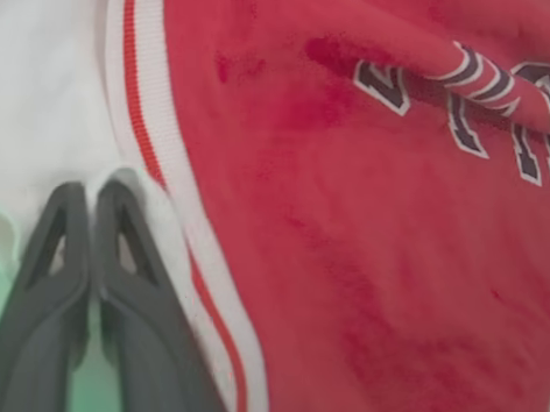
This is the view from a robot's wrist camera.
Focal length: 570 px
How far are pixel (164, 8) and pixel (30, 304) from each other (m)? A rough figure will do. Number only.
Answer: 0.08
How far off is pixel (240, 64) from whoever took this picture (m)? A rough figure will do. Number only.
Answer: 0.15
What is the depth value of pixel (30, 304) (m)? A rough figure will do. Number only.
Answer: 0.07
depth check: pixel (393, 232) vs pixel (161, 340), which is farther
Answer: pixel (393, 232)
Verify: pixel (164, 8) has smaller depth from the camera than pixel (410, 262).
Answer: yes
